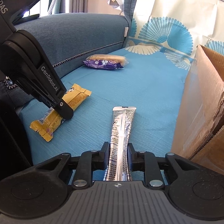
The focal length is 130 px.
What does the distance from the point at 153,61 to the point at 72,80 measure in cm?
31.7

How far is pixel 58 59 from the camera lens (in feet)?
0.928

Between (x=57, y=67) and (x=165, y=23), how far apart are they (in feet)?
1.724

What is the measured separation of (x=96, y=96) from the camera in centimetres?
25.8

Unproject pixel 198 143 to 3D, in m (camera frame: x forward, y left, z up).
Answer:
(0.087, -0.072, -0.026)

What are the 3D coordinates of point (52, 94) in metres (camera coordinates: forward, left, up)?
(0.133, 0.067, 0.019)

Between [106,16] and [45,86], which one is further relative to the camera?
[106,16]

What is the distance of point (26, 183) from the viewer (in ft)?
0.158

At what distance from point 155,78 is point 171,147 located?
8.57 inches

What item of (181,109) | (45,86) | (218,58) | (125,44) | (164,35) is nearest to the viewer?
(45,86)

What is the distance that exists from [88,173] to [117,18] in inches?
24.53

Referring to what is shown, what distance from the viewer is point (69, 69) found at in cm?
33.8

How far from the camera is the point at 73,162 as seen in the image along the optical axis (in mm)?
84

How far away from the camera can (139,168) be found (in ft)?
0.285

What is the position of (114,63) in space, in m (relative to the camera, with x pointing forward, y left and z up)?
(0.341, -0.006, 0.134)

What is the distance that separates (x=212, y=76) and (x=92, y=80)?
26.0 cm

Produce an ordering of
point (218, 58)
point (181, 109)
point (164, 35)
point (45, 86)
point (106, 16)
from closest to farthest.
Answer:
point (45, 86) < point (181, 109) < point (218, 58) < point (106, 16) < point (164, 35)

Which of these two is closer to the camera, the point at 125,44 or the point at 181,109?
the point at 181,109

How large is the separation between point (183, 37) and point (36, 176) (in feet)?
2.220

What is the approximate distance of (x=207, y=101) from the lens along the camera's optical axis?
0.092 metres

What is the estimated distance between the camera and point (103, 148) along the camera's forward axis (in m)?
0.109

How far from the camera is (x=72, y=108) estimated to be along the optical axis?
0.207 meters
